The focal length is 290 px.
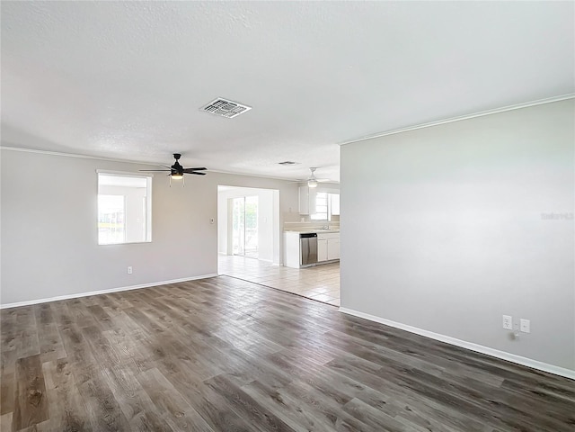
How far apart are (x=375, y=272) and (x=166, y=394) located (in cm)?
279

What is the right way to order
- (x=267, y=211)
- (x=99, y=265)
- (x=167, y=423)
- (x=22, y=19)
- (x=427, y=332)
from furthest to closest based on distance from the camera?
(x=267, y=211)
(x=99, y=265)
(x=427, y=332)
(x=167, y=423)
(x=22, y=19)

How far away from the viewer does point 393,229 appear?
3.79 metres

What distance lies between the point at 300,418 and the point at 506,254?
250 cm

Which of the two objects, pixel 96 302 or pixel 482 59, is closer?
pixel 482 59

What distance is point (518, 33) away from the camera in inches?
68.1

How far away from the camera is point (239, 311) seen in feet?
14.3

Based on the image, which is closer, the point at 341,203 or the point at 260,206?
the point at 341,203

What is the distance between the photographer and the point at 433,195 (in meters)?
3.43

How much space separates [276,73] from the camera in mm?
2209

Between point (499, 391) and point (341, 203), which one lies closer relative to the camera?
point (499, 391)

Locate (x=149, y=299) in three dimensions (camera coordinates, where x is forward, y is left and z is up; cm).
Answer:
(502, 237, -143)

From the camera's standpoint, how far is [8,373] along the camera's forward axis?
104 inches

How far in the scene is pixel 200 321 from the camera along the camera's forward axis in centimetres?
395

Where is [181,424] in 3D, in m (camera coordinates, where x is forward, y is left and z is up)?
(2.00, 0.73, -1.43)

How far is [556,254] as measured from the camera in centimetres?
265

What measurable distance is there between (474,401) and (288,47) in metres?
2.89

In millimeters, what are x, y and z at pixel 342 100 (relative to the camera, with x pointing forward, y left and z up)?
(2740, -519, 1084)

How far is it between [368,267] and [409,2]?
3169 millimetres

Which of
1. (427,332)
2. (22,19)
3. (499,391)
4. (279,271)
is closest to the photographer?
(22,19)

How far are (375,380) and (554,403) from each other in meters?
1.29

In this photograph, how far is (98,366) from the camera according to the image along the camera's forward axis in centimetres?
277

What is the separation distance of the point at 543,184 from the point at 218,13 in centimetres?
308
